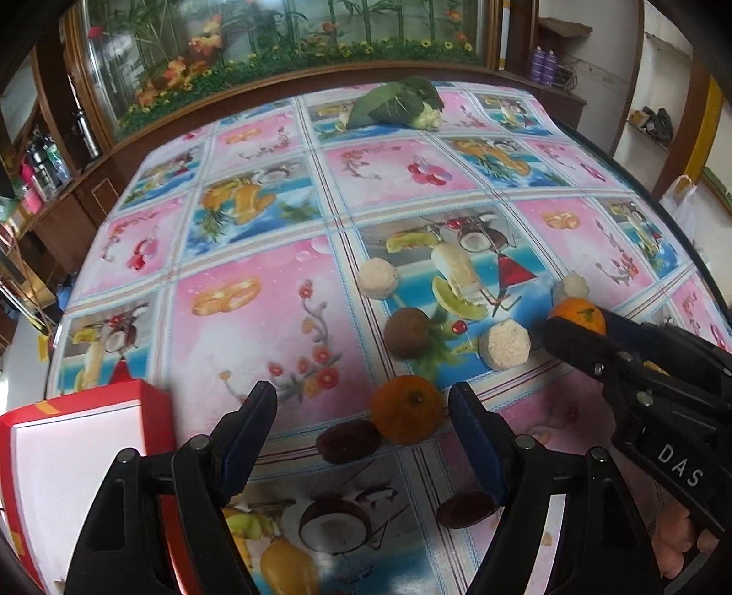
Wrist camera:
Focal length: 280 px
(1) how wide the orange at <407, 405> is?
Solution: 1.2 inches.
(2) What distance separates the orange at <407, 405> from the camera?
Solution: 4.2 inches.
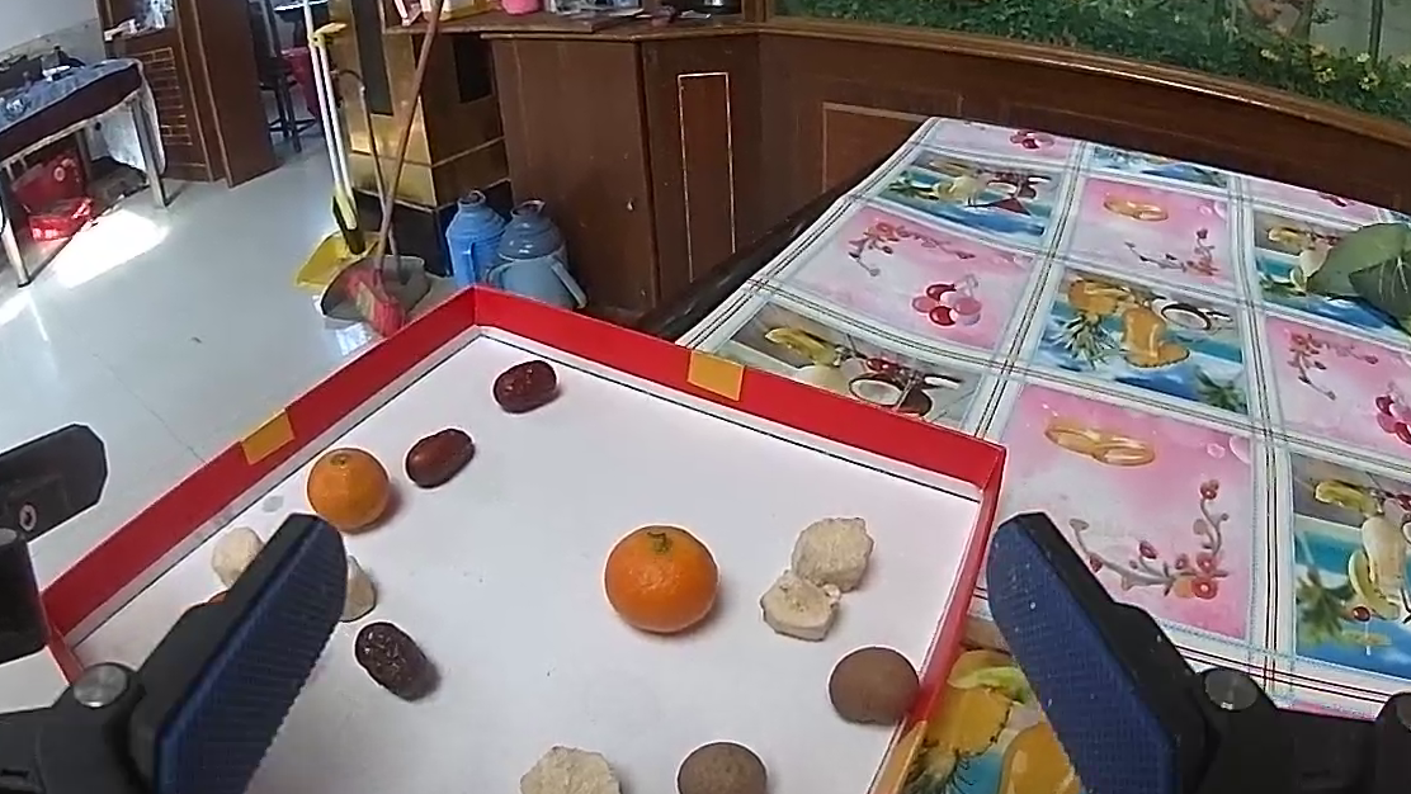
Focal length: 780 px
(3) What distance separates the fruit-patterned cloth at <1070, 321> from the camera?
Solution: 15.7 inches.
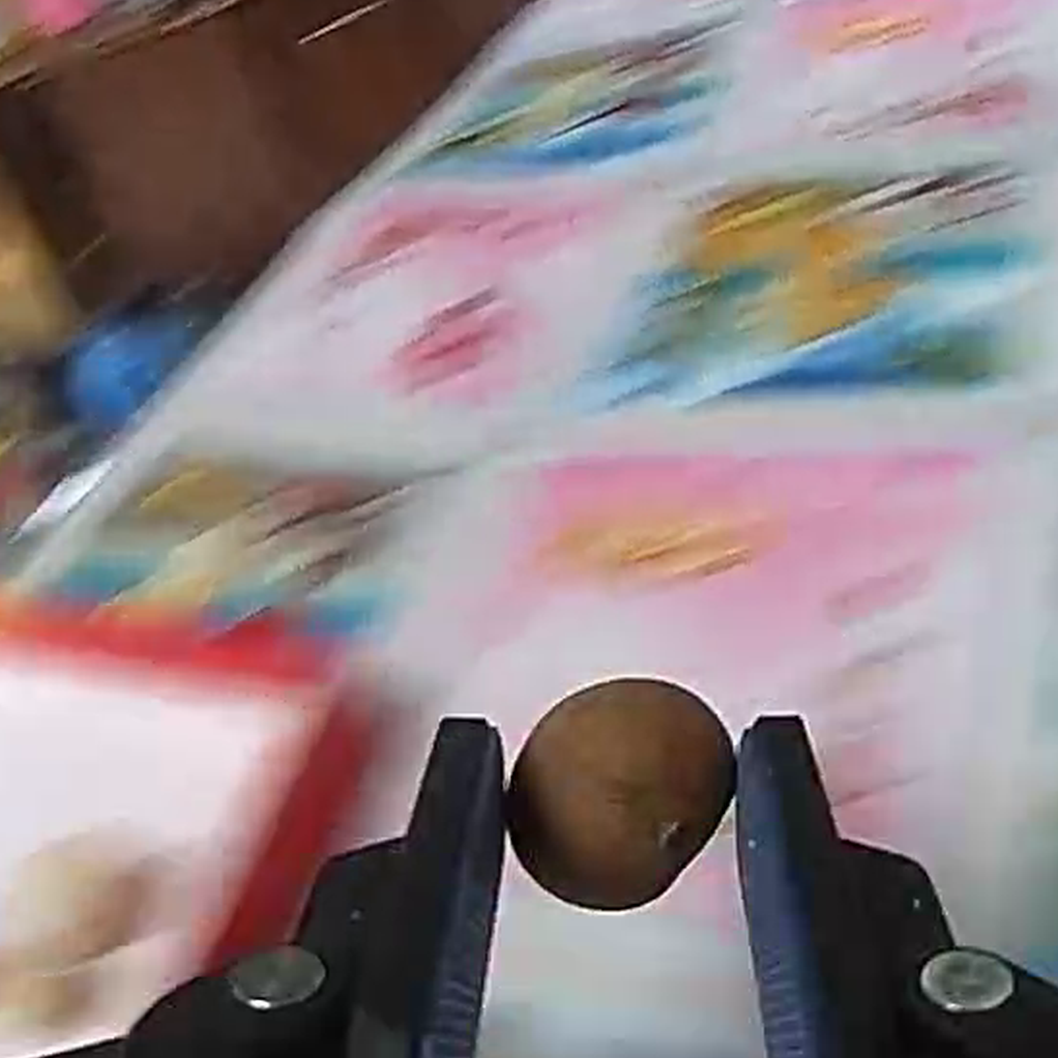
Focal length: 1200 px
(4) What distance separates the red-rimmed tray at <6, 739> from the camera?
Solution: 11.0 inches.
